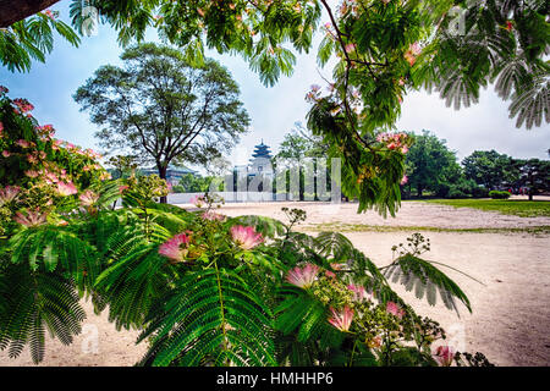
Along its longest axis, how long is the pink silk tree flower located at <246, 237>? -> 45 millimetres
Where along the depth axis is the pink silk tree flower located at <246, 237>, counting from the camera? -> 377 millimetres
